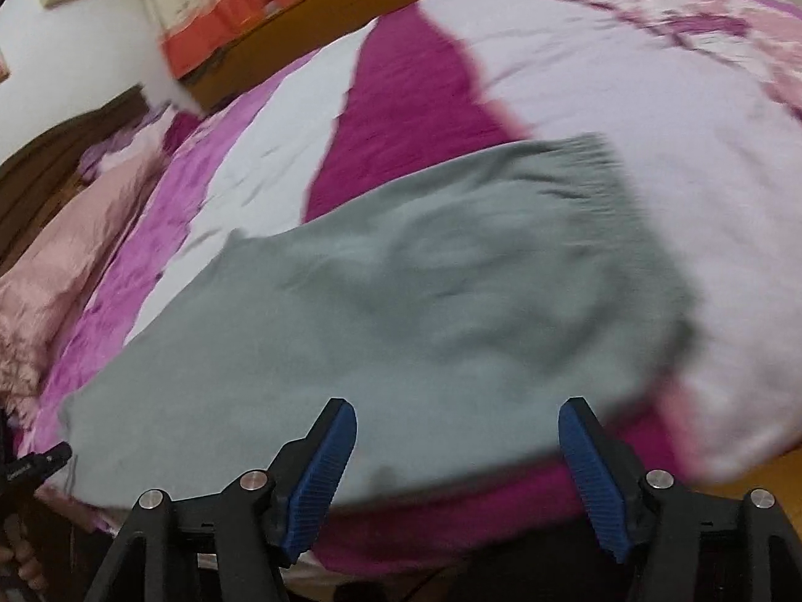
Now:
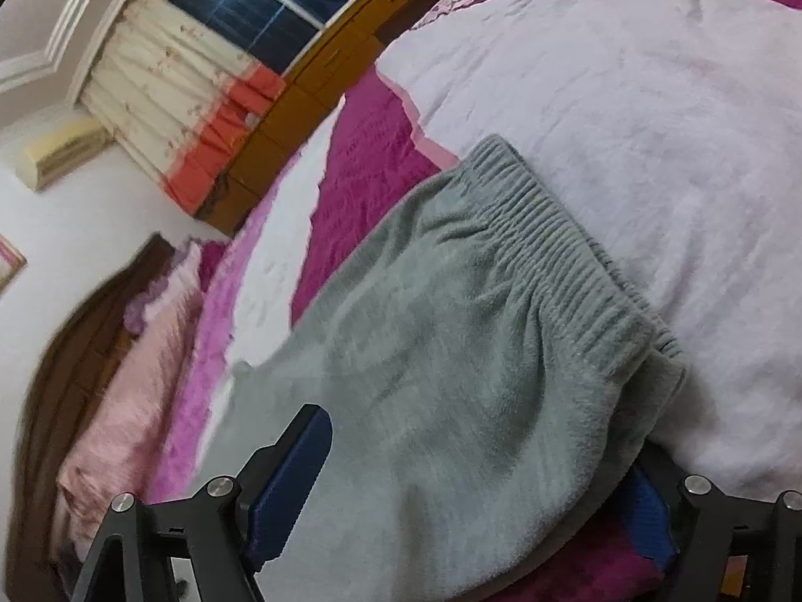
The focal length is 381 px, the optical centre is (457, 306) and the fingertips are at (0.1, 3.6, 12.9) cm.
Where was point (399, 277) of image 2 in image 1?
[490, 206]
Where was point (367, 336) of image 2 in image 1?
[437, 242]
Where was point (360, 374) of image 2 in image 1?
[420, 271]
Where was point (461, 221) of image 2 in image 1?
[558, 183]
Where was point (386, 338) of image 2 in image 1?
[461, 250]
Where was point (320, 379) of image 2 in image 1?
[369, 264]
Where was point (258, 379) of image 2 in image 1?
[267, 248]
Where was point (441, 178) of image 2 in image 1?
[540, 144]
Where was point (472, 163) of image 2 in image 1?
[576, 146]
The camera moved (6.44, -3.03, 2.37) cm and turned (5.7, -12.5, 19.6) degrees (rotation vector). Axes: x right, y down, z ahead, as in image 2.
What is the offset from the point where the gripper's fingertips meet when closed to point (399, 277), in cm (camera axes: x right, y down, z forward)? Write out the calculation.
In image 1: (490, 206)
Lens distortion: small
With the camera's turn undone = (490, 206) rotated by (-5.7, 12.5, -19.6) degrees = (543, 223)
Parallax in x = 543 - 399 = 144 px
Pixels from centre = 543 - 457 = 86 px
Depth = (focal length · move right - pixels from centre · move ahead) / parallax = (381 · 6.44 - 86 · 2.37) / 144 = (2453.64 - 203.82) / 144 = 2249.82 / 144 = 15.6 cm
Right of the camera = (x - centre x) · depth / focal length = (399 - 457) · 15.6 / 381 = -2.4 cm
Down from the camera = (y - centre y) · depth / focal length = (277 - 306) · 15.6 / 381 = -1.2 cm
Offset = (right, down, depth) - fingertips = (-2.4, -1.2, 15.6) - (0.1, 3.6, 12.9) = (-2.5, -4.8, 2.7) cm
If I closed now, would that point be between the fingertips? no
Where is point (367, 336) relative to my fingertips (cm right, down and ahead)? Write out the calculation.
In image 1: (437, 242)
Lens distortion: small
With the camera's turn undone = (437, 242) rotated by (-5.7, 12.5, -19.6) degrees = (505, 276)
Parallax in x = 505 - 367 = 138 px
Pixels from centre = 505 - 457 = 48 px
Depth = (focal length · move right - pixels from centre · move ahead) / parallax = (381 · 6.44 - 48 · 2.37) / 138 = (2453.64 - 113.76) / 138 = 2339.88 / 138 = 17.0 cm
Right of the camera = (x - centre x) · depth / focal length = (367 - 457) · 17.0 / 381 = -4.0 cm
Down from the camera = (y - centre y) · depth / focal length = (336 - 306) · 17.0 / 381 = 1.3 cm
Offset = (right, down, depth) - fingertips = (-4.0, 1.3, 17.0) - (0.1, 3.6, 12.9) = (-4.1, -2.3, 4.1) cm
If I closed now, would that point be between the fingertips? no
